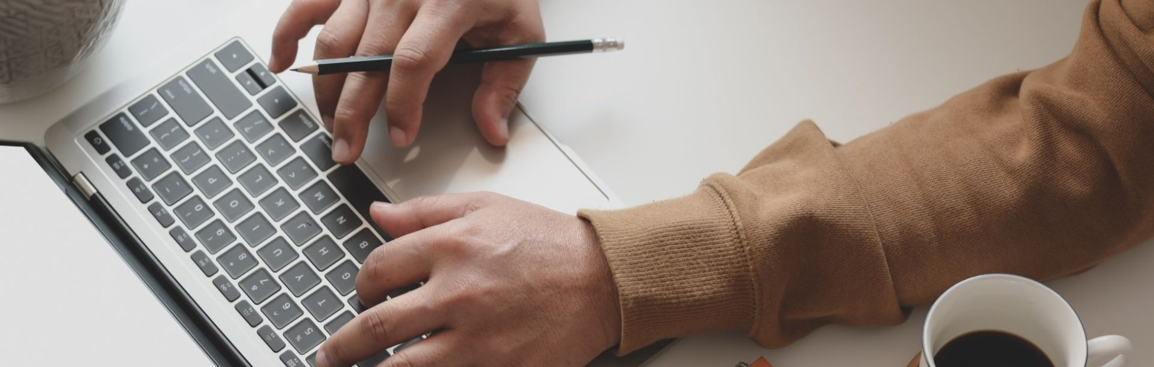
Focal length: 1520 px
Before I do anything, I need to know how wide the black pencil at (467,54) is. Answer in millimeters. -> around 6 millimeters
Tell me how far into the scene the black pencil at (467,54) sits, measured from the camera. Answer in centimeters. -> around 83.6 centimeters
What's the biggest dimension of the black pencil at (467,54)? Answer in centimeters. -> around 18.0 centimeters
